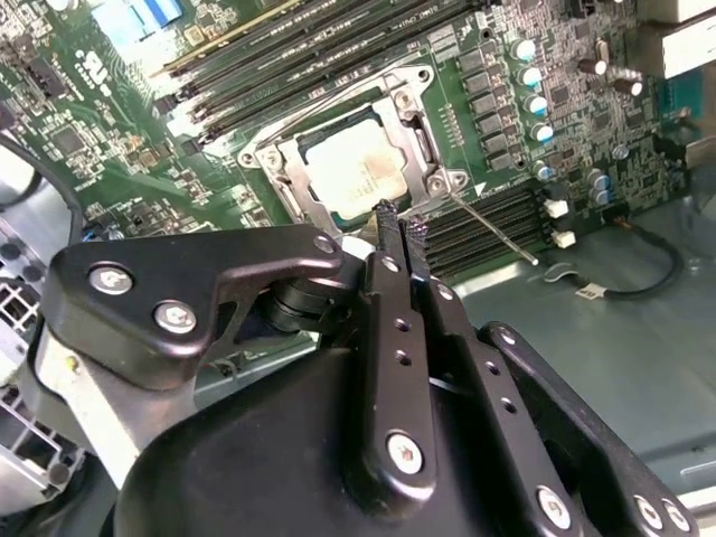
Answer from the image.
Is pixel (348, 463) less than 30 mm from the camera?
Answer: no
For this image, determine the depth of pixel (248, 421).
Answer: 6.4 cm
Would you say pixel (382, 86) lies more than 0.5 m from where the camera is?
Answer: no
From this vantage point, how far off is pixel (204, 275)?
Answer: 8.2 cm
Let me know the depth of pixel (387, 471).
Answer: 5.8 cm
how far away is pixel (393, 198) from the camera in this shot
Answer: 23.0 cm
